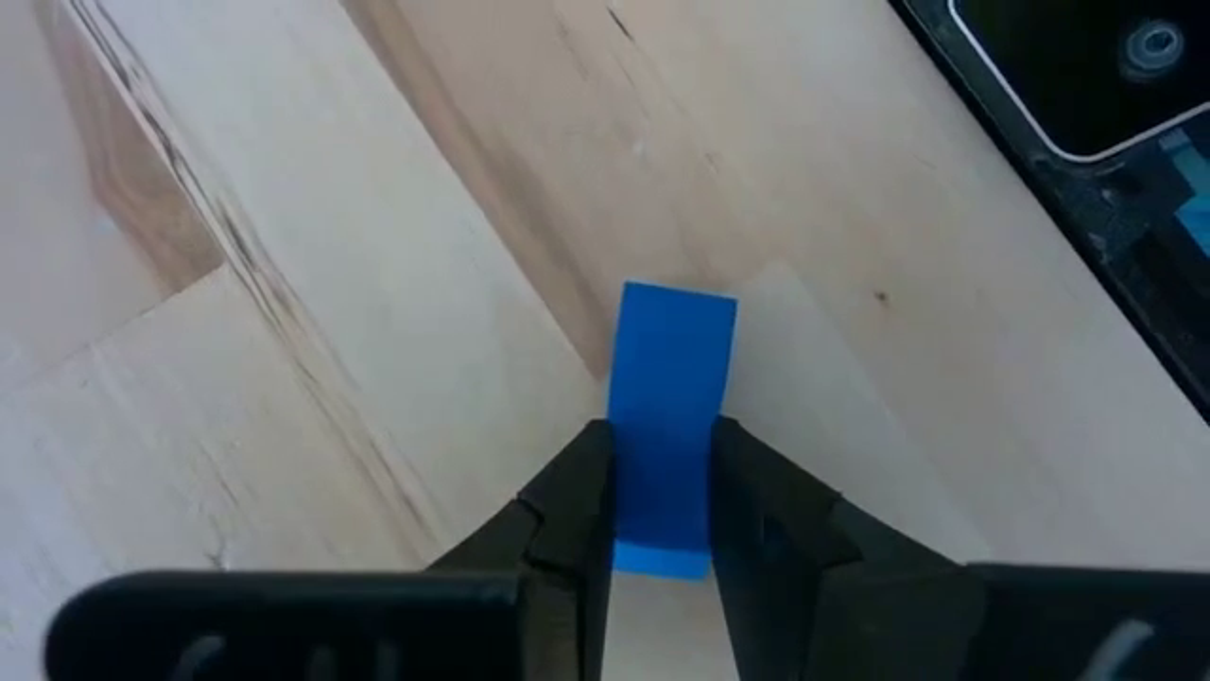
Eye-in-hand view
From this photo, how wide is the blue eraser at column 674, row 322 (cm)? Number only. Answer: 1.6
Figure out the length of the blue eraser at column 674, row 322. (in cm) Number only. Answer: 4.7
